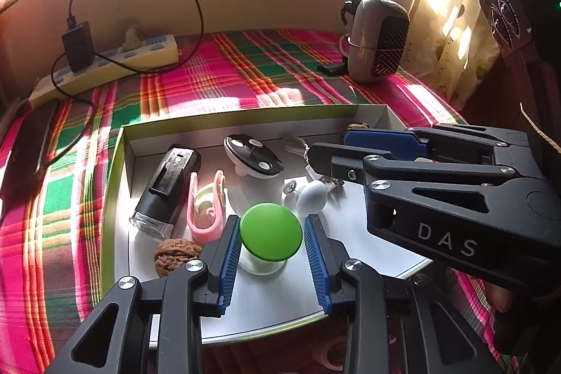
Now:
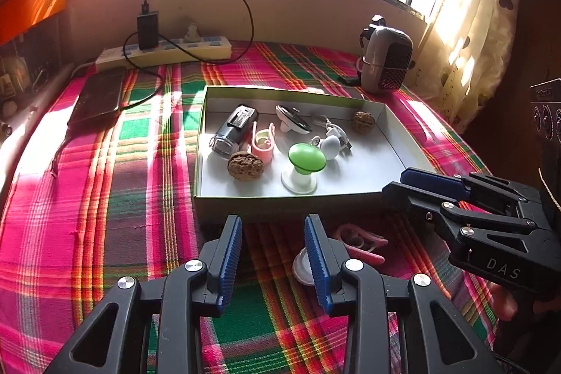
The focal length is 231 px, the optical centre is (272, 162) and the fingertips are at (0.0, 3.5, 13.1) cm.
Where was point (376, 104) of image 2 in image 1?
[374, 108]
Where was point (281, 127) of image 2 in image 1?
[235, 170]
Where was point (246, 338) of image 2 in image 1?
out of view
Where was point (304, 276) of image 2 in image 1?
out of view
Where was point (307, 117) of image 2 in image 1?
[276, 140]
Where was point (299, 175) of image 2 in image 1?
[263, 261]
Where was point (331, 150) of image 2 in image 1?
[314, 206]
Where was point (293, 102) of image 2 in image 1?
[253, 125]
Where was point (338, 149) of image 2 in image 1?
[324, 198]
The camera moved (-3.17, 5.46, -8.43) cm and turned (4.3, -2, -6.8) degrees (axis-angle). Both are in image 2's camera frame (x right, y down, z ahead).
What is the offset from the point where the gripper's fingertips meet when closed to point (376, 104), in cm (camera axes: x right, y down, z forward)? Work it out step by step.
In image 1: (374, 108)
Lens distortion: too large to triangulate
Depth by eye ≈ 28.8 cm
Right of the camera ≈ 14.4 cm
Down from the camera ≈ -8.0 cm
Offset = (right, down, depth) − fingertips = (14.4, -8.0, 28.8) − (0.0, 3.5, 13.1) = (14.4, -11.5, 15.7) cm
Between the fingers? no
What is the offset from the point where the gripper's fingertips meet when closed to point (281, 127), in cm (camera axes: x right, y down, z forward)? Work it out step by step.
In image 1: (235, 170)
Lens distortion: small
With the camera's turn undone = (235, 170) rotated by (-4.3, 2, 6.8) degrees = (241, 183)
Disparity in y = 183 − 127 = 56 px
Pixels from centre = 183 − 162 = 21 px
Depth = (focal length × move down − pixels from centre × move ahead) ÷ disparity = (231 × 5.46 − 21 × (-8.43)) ÷ 56 = (1261.26 − (-177.03)) ÷ 56 = 1438.29 ÷ 56 = 25.7 cm
Right of the camera = (x − centre x) × depth ÷ focal length = (281 − 272) × 25.7 ÷ 231 = 1.0 cm
Down from the camera = (y − centre y) × depth ÷ focal length = (127 − 162) × 25.7 ÷ 231 = -3.9 cm
Offset = (right, down, depth) − fingertips = (1.0, -3.9, 25.7) − (0.0, 3.5, 13.1) = (1.0, -7.4, 12.6) cm
Between the fingers? no
